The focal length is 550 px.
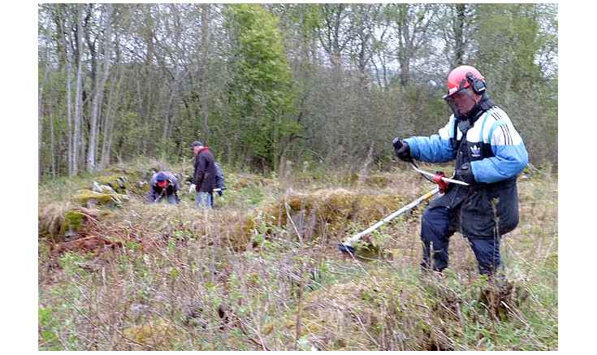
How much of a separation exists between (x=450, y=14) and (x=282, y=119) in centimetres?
697

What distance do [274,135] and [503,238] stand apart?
39.7ft

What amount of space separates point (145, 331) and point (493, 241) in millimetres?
2656

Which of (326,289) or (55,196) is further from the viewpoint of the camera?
(55,196)

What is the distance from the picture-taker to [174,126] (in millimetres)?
16641

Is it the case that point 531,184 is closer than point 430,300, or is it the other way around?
point 430,300

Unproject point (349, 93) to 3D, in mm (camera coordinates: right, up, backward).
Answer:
(1483, 2425, -15844)

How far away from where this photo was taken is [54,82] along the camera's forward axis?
12.4 m

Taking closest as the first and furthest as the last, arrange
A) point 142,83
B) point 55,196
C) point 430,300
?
point 430,300 < point 55,196 < point 142,83

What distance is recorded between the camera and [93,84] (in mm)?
13680

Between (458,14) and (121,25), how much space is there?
36.2ft

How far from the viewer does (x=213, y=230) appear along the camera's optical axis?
17.3 feet

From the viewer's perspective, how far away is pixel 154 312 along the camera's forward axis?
393cm

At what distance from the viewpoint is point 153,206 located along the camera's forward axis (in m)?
8.03

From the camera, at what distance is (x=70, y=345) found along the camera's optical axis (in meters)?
3.72

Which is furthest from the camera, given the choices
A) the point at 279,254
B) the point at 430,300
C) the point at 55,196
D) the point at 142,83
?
the point at 142,83

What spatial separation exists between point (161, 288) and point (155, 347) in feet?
1.95

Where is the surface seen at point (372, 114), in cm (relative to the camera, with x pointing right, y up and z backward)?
(210, 178, -1553)

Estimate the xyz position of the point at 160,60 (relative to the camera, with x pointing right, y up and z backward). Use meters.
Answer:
(-4.00, 3.39, -15.84)

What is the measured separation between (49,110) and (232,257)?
9667 millimetres

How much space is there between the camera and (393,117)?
619 inches

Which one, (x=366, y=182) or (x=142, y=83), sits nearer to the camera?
(x=366, y=182)

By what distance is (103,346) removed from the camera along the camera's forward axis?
12.0 feet
